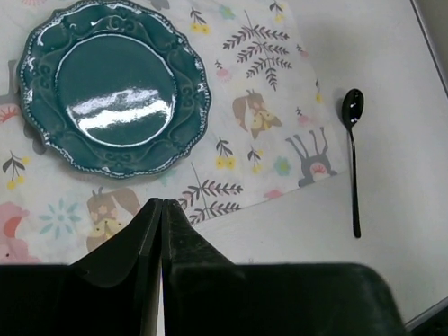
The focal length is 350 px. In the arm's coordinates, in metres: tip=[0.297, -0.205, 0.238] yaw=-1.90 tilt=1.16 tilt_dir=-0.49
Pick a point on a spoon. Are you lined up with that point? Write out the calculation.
Spoon: pixel (353, 102)
Where the gripper would land if lowered straight down: (94, 234)
Offset right in the picture ≈ 0.346 m
Offset up in the picture ≈ 0.185 m
Picture right, in the arm's axes = (cos(yaw), sin(yaw)) = (cos(-1.90), sin(-1.90)) = (-0.323, -0.946)
Picture up, in the arm's axes = (-sin(yaw), cos(yaw)) = (0.946, -0.323)
Move = offset right × picture right + offset up × picture up = 0.346 × (-0.323, -0.946) + 0.185 × (0.946, -0.323) = (0.063, -0.387) m
Goal = tip + move = (0.297, -0.205) + (0.063, -0.387) = (0.360, -0.592) m
Distance to move = √(0.063² + (-0.387)²) = 0.392 m
Lined up (within 0.02 m)? 0.392 ≥ 0.02, so no
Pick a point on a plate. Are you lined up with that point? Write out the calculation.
Plate: pixel (115, 94)
Where the gripper would land if lowered straight down: (94, 234)
Offset right in the picture ≈ 0.014 m
Offset up in the picture ≈ 0.150 m
Picture right, in the arm's axes = (cos(yaw), sin(yaw)) = (cos(-1.90), sin(-1.90)) = (-0.323, -0.946)
Picture up, in the arm's axes = (-sin(yaw), cos(yaw)) = (0.946, -0.323)
Move = offset right × picture right + offset up × picture up = 0.014 × (-0.323, -0.946) + 0.150 × (0.946, -0.323) = (0.137, -0.062) m
Goal = tip + move = (0.297, -0.205) + (0.137, -0.062) = (0.434, -0.267) m
Distance to move = √(0.137² + (-0.062)²) = 0.150 m
Lined up (within 0.02 m)? 0.150 ≥ 0.02, so no
